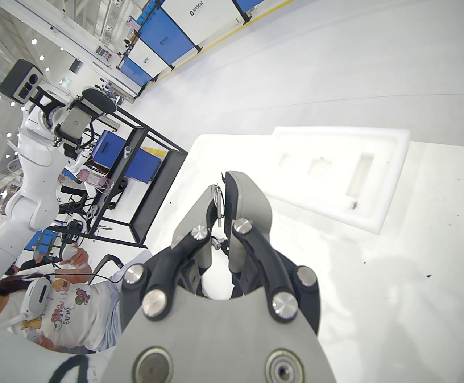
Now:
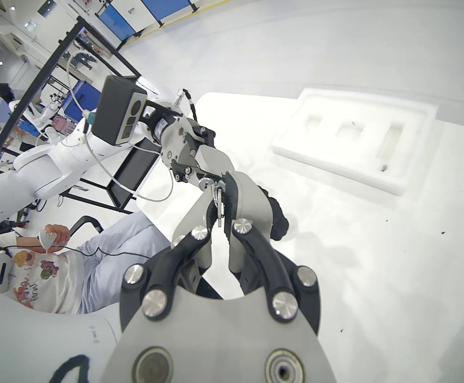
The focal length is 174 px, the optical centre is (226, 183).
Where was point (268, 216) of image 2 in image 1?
on the gripper
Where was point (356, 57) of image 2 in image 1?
[351, 69]
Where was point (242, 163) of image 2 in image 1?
hidden
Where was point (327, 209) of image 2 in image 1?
[304, 249]
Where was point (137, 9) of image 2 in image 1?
[150, 58]
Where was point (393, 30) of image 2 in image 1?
[386, 33]
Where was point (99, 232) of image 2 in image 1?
[120, 268]
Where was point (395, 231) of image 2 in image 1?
[374, 274]
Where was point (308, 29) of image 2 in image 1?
[301, 50]
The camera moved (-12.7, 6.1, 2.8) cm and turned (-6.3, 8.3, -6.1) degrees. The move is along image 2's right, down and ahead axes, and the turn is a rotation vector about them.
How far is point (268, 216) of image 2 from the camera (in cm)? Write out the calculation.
Match in image 1: it moves with the camera, so can't triangulate
Estimated depth ≈ 10.1 cm
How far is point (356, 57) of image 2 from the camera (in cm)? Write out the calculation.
Match in image 1: (351, 69)
Lens distortion: too large to triangulate
Estimated depth ≈ 112.5 cm
